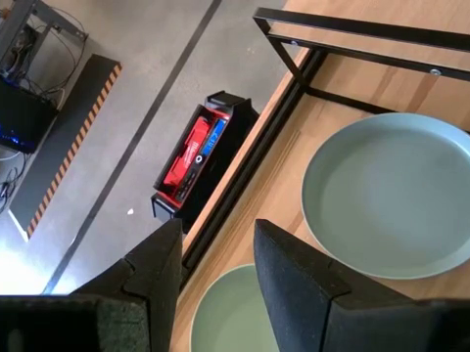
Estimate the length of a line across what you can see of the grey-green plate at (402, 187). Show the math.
Physical size ≈ 18.5 cm
Edge pixels: (401, 113), (401, 278)
Apparent size = 278 - 113 = 165 px
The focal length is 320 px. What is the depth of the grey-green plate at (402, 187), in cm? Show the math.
Distance = focal length · physical size / apparent size = 320 · 18.5 / 165 = 35.9 cm
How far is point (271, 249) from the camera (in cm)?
8.6
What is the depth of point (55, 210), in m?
2.361
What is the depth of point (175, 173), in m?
1.185
